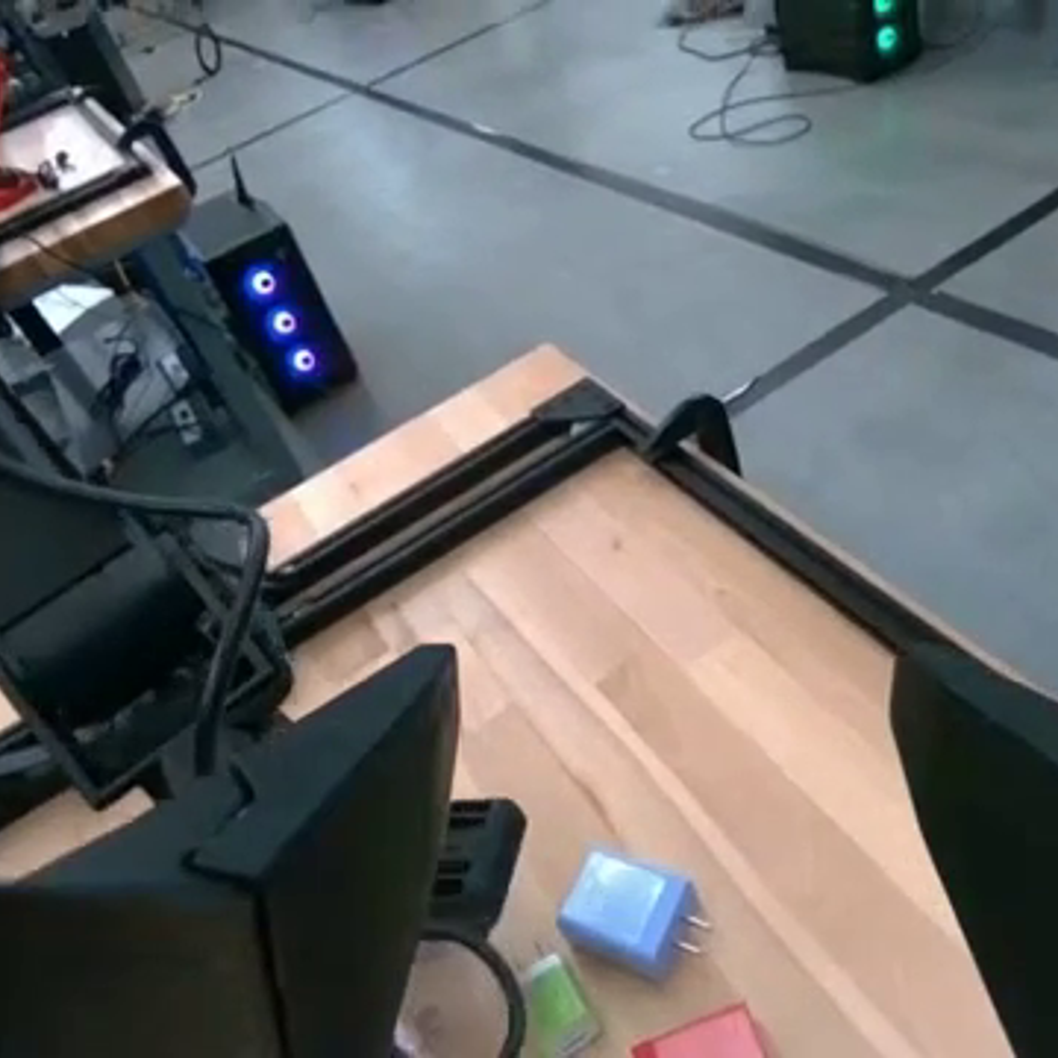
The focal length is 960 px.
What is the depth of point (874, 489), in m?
1.878
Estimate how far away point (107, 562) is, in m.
0.347
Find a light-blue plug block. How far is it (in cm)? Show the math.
Location: (624, 912)
Opposite edges: (573, 886), (678, 933)
Apparent span = sqrt((678 - 573)^2 + (933 - 886)^2) = 115 px
Actual span: about 5.7 cm
Depth = focal length * actual span / apparent span = 960 * 5.7 / 115 = 47.6 cm
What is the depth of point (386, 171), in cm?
393.5
